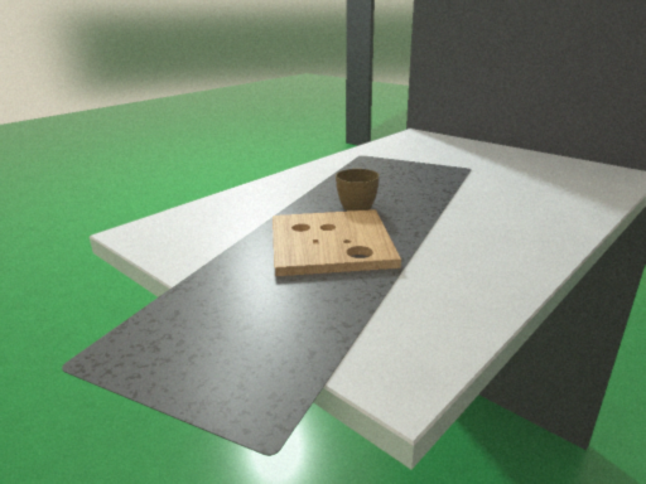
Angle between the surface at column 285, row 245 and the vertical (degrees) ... 90
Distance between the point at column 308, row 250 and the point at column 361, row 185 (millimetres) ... 150
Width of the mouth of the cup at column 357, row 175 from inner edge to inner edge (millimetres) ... 60
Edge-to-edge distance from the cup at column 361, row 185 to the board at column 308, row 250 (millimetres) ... 15
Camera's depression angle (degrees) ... 27
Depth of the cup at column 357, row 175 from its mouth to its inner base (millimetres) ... 47
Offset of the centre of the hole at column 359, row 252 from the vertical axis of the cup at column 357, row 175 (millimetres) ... 166
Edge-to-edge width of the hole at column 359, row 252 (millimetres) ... 32
